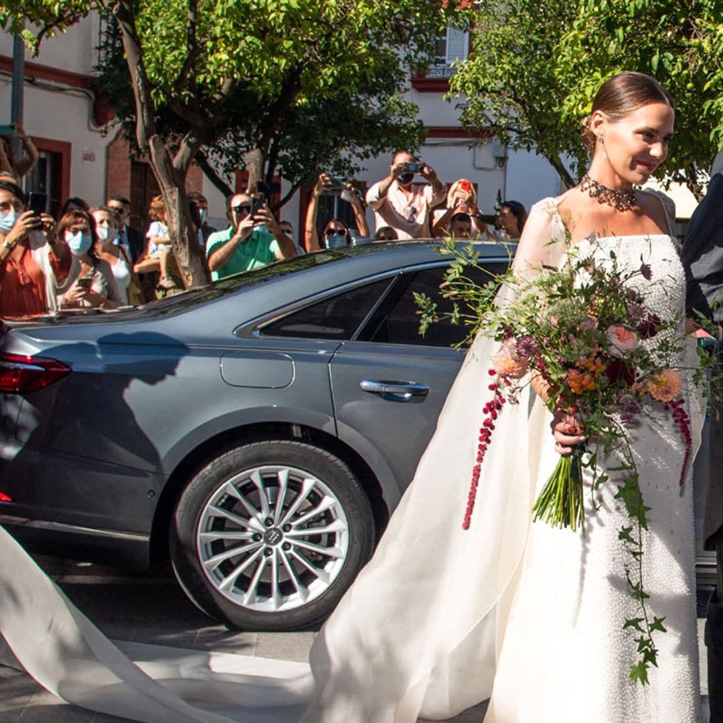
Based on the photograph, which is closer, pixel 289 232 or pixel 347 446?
pixel 347 446

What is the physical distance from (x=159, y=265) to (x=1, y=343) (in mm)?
6426

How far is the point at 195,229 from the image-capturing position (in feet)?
37.9

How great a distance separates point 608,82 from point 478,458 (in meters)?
1.12

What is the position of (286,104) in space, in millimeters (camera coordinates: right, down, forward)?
(-1146, -3917, 19578)

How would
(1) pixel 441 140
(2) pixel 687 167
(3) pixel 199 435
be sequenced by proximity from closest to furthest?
(3) pixel 199 435
(2) pixel 687 167
(1) pixel 441 140

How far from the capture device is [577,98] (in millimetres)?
15844

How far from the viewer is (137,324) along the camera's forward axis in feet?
17.5

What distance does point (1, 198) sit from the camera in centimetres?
788

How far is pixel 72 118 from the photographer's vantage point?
2508cm

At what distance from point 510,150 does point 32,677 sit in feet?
91.8

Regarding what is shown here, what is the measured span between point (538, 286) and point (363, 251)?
236 centimetres

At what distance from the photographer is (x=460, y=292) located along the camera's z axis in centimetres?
341

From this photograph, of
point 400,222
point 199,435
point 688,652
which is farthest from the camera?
point 400,222

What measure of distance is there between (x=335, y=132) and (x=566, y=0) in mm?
5879

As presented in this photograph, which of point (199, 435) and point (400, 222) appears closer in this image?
point (199, 435)

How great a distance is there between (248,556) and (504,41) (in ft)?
67.1

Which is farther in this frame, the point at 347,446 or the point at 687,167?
the point at 687,167

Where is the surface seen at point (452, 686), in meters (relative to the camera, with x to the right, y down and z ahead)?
(0.30, 1.06, 4.20)

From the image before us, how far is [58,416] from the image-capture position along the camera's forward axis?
5.14 m

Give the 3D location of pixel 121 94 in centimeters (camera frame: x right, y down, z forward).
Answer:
(-459, -510, 2458)

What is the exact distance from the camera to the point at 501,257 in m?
5.36

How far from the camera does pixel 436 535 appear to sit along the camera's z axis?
4.01 meters
